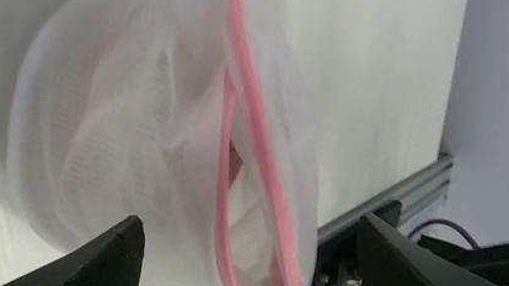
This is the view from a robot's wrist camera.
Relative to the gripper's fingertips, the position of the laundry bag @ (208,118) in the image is higher.
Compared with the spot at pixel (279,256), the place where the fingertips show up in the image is higher.
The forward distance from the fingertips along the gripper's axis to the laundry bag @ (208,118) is 0.05 metres.
